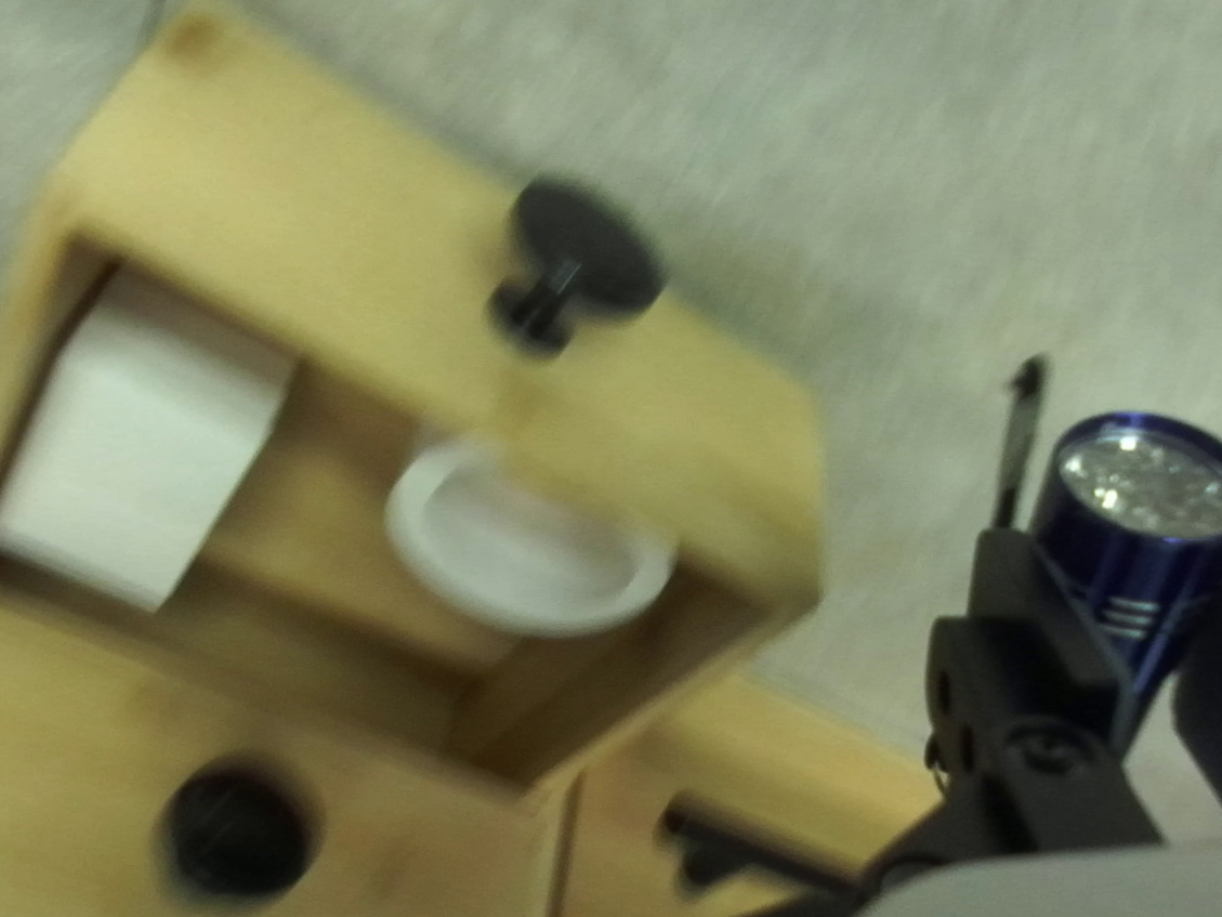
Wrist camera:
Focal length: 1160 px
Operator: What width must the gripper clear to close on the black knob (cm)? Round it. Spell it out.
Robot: Three centimetres.
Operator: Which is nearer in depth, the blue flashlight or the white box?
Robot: The blue flashlight.
